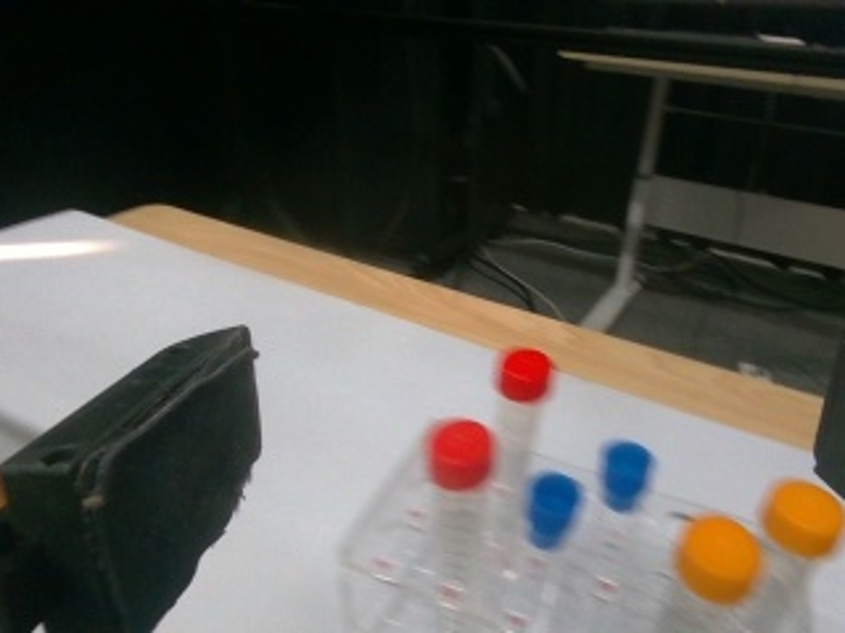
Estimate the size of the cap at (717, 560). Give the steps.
Actual size: about 2.2 cm
Endpoints: (700, 596), (736, 523)
Size in pixels = sqrt((736 - 700)^2 + (596 - 523)^2) = 81 px
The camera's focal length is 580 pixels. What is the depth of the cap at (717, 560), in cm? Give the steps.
Distance = focal length * actual size / size in pixels = 580 * 2.2 / 81 = 15.8 cm
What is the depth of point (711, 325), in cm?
169.0
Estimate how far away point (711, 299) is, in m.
1.83
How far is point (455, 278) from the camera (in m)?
1.89
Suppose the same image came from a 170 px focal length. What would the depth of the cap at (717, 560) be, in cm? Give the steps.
Distance = focal length * actual size / size in pixels = 170 * 2.2 / 81 = 4.6 cm
